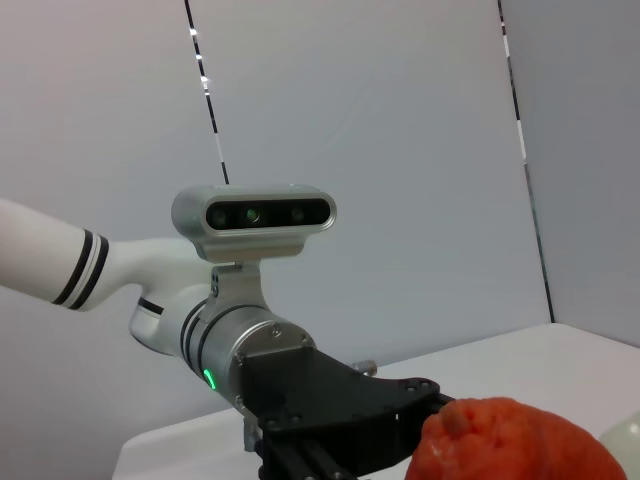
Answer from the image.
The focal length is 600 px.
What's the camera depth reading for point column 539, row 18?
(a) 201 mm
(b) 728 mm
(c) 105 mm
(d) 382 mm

b

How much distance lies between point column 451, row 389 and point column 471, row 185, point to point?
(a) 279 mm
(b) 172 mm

a

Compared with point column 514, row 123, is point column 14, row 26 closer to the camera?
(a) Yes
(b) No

a

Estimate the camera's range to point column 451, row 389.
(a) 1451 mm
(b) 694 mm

b

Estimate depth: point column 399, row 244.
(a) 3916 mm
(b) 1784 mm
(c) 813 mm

c

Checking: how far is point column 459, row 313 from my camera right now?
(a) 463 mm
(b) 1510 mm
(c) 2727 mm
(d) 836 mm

d

